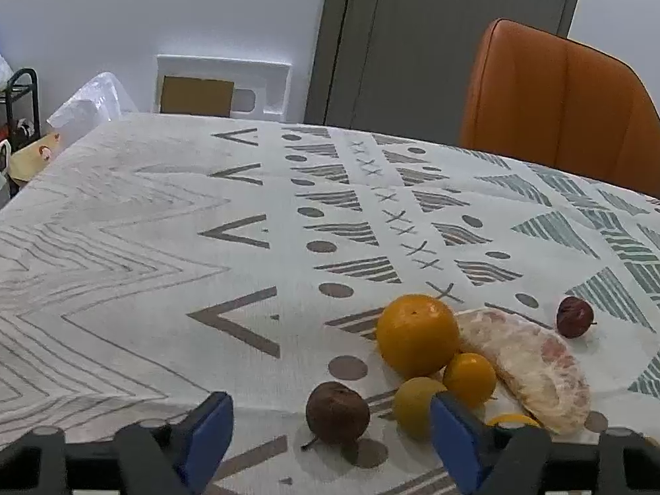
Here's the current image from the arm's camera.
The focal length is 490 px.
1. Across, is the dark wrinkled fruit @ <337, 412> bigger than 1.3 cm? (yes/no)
Yes.
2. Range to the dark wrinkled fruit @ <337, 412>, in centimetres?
About 18.5 cm.
